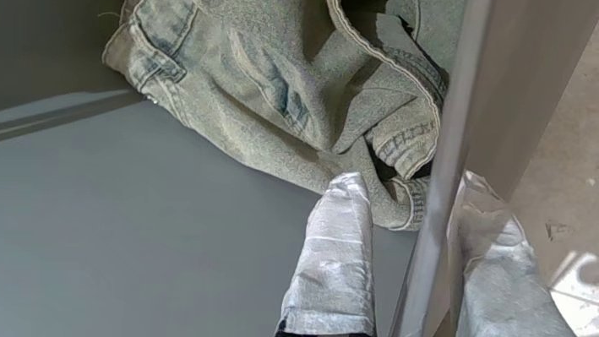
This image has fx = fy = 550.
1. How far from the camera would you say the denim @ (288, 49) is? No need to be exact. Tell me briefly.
30 centimeters from the camera.
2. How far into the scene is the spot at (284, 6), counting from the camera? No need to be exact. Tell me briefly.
Somewhere near 28 centimeters.
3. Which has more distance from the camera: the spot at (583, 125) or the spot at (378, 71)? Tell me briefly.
The spot at (583, 125) sits farther back.
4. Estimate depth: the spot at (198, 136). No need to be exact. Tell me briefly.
Approximately 39 centimeters.
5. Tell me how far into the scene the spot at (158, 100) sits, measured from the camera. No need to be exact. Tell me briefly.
The depth is 40 centimeters.
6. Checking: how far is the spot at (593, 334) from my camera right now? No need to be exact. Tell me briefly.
Estimated at 57 centimeters.
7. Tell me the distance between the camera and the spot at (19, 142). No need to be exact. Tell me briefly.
34 centimeters.
